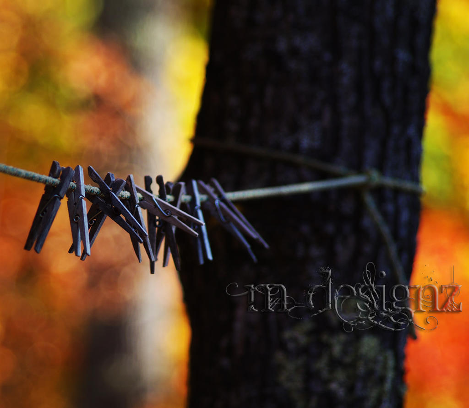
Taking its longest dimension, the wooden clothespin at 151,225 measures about 3.1 in.
